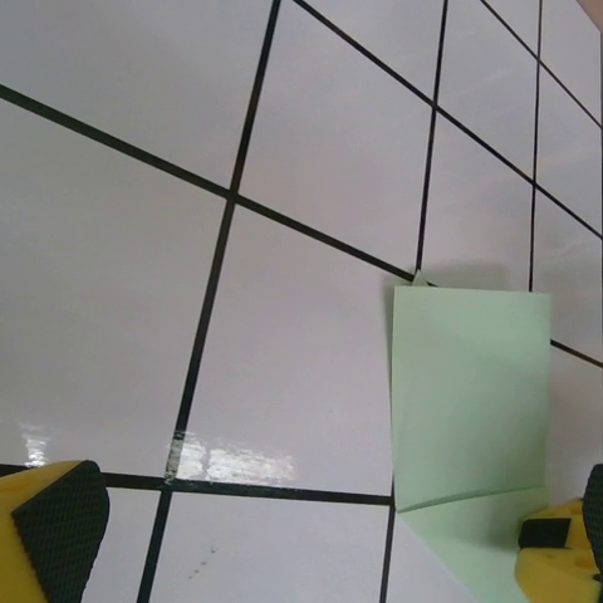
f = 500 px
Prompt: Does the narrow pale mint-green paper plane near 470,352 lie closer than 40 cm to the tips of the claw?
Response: yes

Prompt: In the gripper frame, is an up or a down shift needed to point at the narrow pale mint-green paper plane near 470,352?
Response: down

